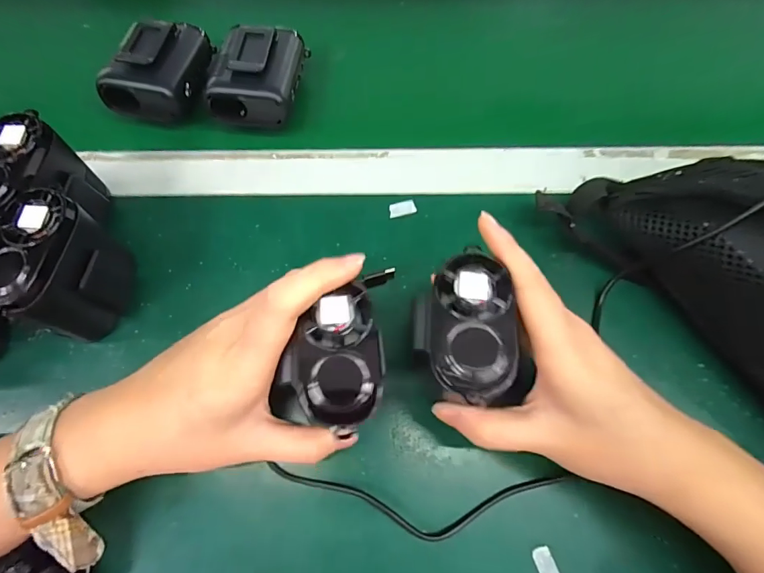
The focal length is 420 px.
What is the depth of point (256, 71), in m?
0.316
